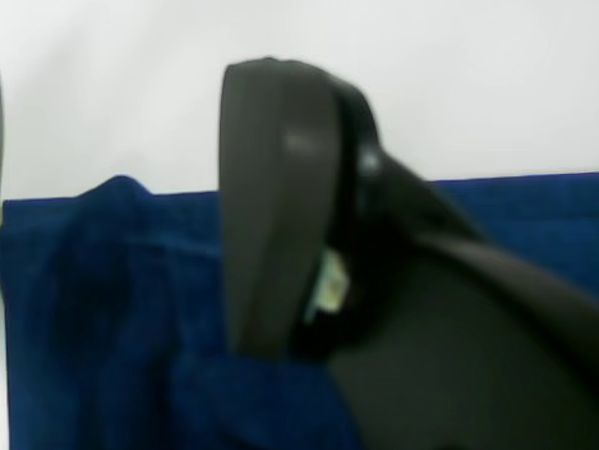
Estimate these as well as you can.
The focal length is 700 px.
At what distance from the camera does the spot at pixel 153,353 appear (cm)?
It's 17.6 cm away.
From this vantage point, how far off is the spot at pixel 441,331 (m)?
It's 0.082 m away.
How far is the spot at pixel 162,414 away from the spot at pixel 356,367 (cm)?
Around 9.5 cm, point to point.
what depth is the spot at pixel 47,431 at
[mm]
The spot at pixel 47,431 sits about 168 mm away.
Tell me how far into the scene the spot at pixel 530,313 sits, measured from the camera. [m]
0.072 m or so.
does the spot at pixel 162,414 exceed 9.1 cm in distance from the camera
yes
